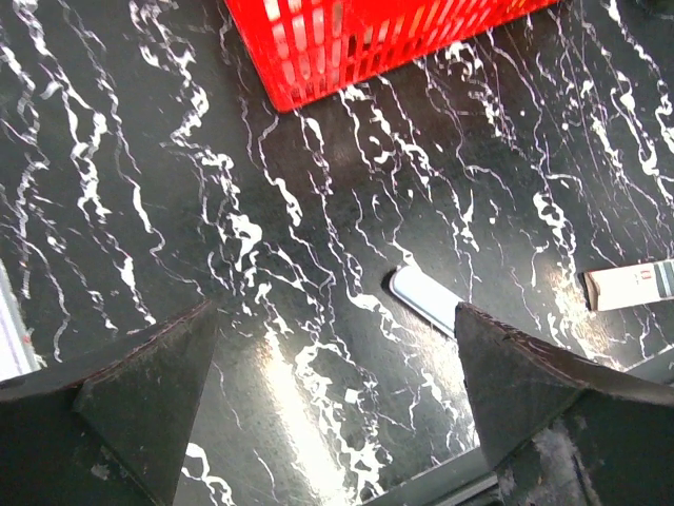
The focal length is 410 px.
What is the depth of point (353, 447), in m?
0.399
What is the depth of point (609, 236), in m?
0.433
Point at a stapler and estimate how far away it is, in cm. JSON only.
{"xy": [424, 298], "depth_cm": 37.6}
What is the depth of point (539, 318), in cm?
42.0
